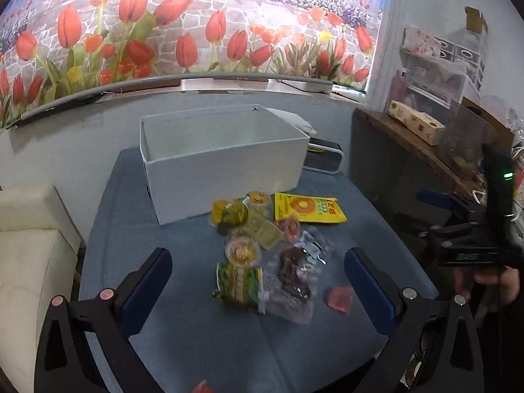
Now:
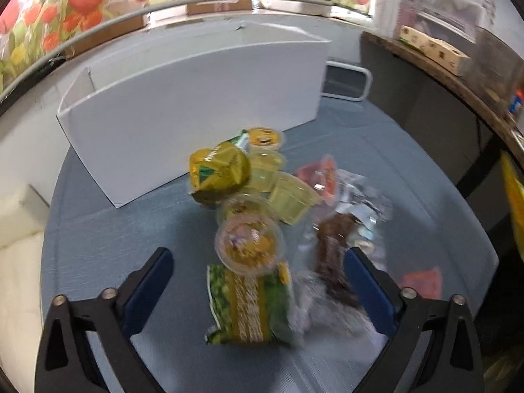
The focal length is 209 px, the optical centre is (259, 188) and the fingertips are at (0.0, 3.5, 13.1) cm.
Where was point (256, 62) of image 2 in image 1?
[260, 154]
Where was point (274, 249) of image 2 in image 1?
[255, 257]
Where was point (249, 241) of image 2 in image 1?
[243, 251]
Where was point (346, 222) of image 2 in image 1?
[299, 252]
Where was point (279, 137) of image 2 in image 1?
[267, 199]
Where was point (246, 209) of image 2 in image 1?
[243, 235]
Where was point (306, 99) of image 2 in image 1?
[290, 175]
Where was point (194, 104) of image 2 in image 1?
[222, 174]
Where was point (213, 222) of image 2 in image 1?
[224, 240]
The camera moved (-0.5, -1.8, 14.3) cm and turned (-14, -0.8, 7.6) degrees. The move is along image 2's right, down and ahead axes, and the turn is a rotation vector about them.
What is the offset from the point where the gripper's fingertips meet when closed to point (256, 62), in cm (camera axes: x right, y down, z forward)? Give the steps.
Match in image 1: (260, 154)
Lens distortion: too large to triangulate
Estimated depth ≈ 16.9 cm
Right of the camera ≈ -0.3 cm
Down from the camera ≈ -11.7 cm
Offset = (right, down, depth) − fingertips = (-0.3, -11.7, 16.9) − (0.0, 3.5, 13.1) = (-0.3, -15.2, 3.8) cm
Between the fingers? no
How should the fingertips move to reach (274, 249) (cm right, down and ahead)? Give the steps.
Match in image 1: (255, 257)
Lens distortion: too large to triangulate
Estimated depth ≈ 13.9 cm
Right of the camera = (x − centre x) × depth / focal length = (274 − 259) × 13.9 / 209 = 1.0 cm
Down from the camera = (y − centre y) × depth / focal length = (249 − 188) × 13.9 / 209 = 4.1 cm
Offset = (right, down, depth) − fingertips = (1.0, 4.1, 13.9) − (0.0, 3.5, 13.1) = (1.0, 0.6, 0.8) cm
Between the fingers? maybe
